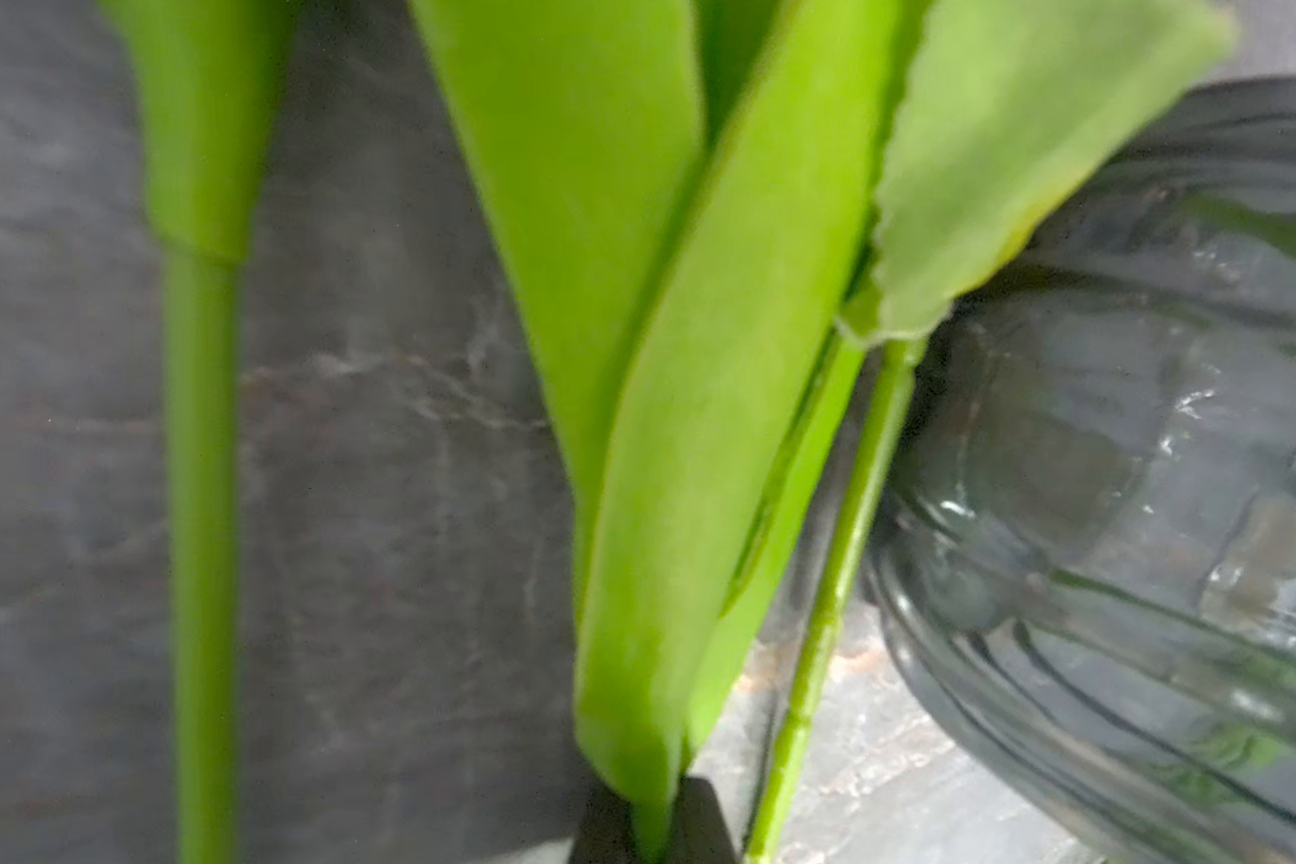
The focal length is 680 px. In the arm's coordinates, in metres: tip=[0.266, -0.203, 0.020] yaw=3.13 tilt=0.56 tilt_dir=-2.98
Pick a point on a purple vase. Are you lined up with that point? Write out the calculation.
Purple vase: at (1225, 466)
Spot straight below the gripper: (616, 788)
Gap right in the picture ≈ 0.044 m
Gap up in the picture ≈ 0.055 m
Picture right, in the arm's axes = (cos(yaw), sin(yaw)) = (cos(3.13), sin(3.13)) = (-1.000, 0.012)
Picture up, in the arm's axes = (-sin(yaw), cos(yaw)) = (-0.012, -1.000)
Move = gap right · picture right + gap up · picture up = 0.044 · (-1.000, 0.012) + 0.055 · (-0.012, -1.000) = (-0.045, -0.054) m
Target = tip + move = (0.266, -0.203) + (-0.045, -0.054) = (0.221, -0.257) m
Distance to move = √((-0.045)² + (-0.054)²) = 0.070 m
Lined up (within 0.02 m)? 0.070 ≥ 0.02, so no
